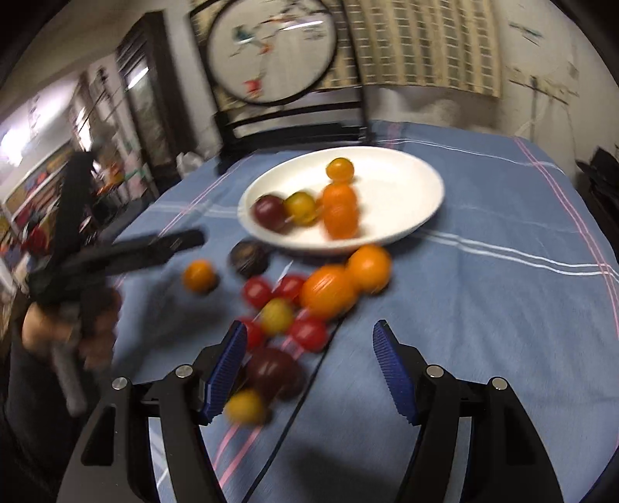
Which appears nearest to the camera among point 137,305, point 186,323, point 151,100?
point 186,323

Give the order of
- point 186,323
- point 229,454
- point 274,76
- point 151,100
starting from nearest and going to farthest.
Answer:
1. point 229,454
2. point 186,323
3. point 274,76
4. point 151,100

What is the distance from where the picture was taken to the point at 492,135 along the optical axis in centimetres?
42.5

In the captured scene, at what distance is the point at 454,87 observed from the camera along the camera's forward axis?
571 millimetres

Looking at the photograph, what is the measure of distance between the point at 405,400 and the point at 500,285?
175 mm

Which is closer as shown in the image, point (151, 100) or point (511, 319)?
point (511, 319)

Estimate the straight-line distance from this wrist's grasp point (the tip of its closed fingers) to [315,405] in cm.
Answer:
6.2

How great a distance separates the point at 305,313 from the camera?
0.600ft

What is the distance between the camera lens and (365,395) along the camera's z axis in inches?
5.51

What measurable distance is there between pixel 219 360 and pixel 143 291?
26.4cm

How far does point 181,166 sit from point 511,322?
1.475 meters

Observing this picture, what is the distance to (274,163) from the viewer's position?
0.466m

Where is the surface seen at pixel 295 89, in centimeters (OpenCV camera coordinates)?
(-3.1, -34.7, 38.3)

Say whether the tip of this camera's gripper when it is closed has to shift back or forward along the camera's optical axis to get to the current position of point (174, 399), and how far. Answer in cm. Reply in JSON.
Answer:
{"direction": "back", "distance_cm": 7.3}

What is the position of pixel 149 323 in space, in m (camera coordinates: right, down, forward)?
(-0.186, 0.069, 0.222)

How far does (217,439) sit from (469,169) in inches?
19.22

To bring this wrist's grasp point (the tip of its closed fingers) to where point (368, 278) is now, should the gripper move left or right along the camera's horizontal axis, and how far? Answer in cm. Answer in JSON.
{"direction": "right", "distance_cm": 4.4}

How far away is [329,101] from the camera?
36.68 inches

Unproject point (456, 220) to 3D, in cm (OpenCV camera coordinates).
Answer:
(17.3, -5.1, 24.3)

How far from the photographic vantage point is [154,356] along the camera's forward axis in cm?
18.9

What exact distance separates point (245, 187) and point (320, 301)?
32.2 centimetres

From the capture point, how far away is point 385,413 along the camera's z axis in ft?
0.419

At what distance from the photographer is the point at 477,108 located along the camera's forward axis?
2.227 feet

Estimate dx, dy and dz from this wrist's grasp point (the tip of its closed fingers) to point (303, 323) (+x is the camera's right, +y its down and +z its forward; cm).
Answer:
(-0.6, 0.7, 3.7)

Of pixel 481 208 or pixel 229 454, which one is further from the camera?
pixel 481 208

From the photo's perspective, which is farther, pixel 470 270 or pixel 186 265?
pixel 186 265

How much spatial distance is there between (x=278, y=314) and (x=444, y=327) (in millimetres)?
131
